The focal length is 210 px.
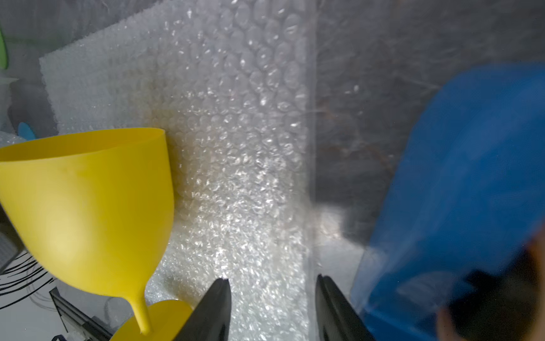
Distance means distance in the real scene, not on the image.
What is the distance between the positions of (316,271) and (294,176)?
0.056 m

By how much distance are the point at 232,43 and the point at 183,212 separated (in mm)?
126

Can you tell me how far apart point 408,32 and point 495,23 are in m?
0.024

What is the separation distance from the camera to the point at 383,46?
0.081 m

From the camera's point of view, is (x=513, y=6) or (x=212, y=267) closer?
(x=513, y=6)

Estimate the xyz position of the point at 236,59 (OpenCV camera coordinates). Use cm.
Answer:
(-1.9, -5.6, 11.4)

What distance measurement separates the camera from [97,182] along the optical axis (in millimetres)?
108

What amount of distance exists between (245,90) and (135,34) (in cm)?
9.9

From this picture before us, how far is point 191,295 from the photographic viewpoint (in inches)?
8.08

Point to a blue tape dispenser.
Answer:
(484,174)

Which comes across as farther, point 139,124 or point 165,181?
point 139,124

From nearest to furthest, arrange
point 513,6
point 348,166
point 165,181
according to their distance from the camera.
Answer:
point 513,6 → point 348,166 → point 165,181

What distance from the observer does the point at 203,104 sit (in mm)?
133

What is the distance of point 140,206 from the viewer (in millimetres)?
126

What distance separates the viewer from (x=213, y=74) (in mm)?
125

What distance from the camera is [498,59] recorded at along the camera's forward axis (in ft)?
0.220

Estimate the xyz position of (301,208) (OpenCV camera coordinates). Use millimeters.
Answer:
(16, 20, 120)

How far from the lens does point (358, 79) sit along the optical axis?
0.291 feet
